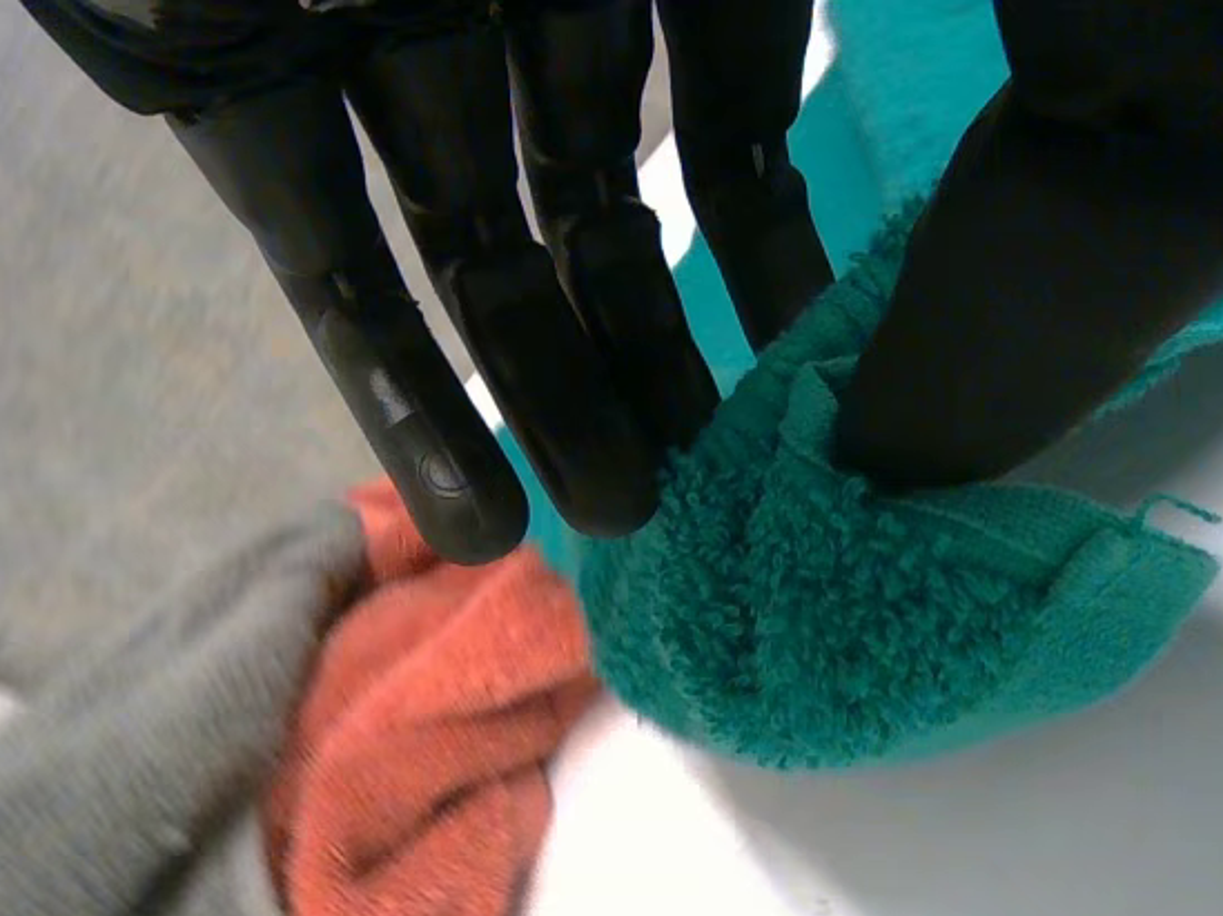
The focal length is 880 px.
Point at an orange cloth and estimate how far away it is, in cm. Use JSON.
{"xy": [411, 801], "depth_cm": 21.8}
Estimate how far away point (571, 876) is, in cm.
22.2
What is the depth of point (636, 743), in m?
0.236
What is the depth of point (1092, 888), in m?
0.136
